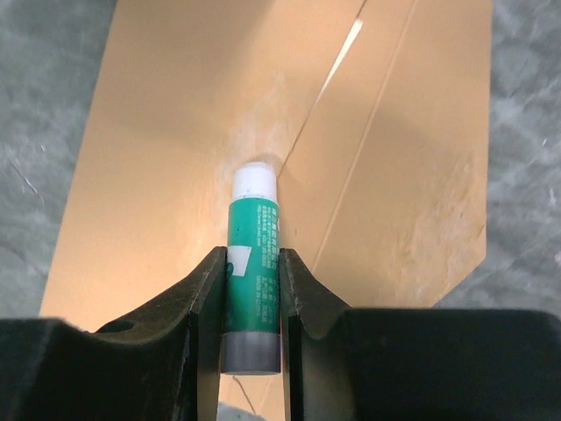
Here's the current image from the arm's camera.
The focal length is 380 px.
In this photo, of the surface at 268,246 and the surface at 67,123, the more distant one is the surface at 67,123.
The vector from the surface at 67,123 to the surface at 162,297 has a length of 106 mm.
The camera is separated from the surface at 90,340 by 41 mm.
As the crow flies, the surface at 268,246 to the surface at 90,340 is 95 mm.
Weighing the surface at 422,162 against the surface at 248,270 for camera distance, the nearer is the surface at 248,270.
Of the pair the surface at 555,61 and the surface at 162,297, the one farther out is the surface at 555,61.
